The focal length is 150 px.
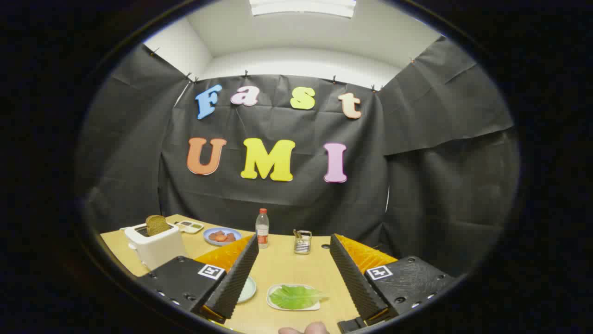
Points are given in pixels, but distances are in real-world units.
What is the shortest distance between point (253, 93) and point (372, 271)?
129.7cm

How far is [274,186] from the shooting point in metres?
0.982

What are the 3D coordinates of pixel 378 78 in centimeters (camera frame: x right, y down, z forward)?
(79.0, -105.8, 107.1)

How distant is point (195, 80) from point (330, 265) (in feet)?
6.410

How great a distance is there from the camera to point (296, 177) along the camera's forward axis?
3.306 feet

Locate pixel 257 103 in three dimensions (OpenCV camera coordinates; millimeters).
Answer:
(-337, -589, 1015)

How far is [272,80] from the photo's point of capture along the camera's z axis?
1.031m

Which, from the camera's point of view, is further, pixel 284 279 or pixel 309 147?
pixel 309 147

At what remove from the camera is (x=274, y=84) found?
1032 mm

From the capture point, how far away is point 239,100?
99.6 cm

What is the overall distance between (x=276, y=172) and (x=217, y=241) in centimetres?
62.6

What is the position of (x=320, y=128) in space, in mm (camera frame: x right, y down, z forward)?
(146, -344, 1053)

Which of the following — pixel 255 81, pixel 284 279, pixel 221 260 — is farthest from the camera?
pixel 255 81

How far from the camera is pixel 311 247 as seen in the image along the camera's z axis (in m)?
0.664

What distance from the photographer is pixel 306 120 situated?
3.445 ft

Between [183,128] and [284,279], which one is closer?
[284,279]

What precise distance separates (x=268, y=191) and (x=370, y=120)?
0.999 metres

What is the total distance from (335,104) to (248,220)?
3.913 feet

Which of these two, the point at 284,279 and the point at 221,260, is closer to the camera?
the point at 221,260

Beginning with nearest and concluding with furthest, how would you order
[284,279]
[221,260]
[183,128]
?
[221,260], [284,279], [183,128]

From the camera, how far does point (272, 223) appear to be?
37.33 inches

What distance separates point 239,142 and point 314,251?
0.916m

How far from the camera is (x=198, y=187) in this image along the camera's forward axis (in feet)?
2.884
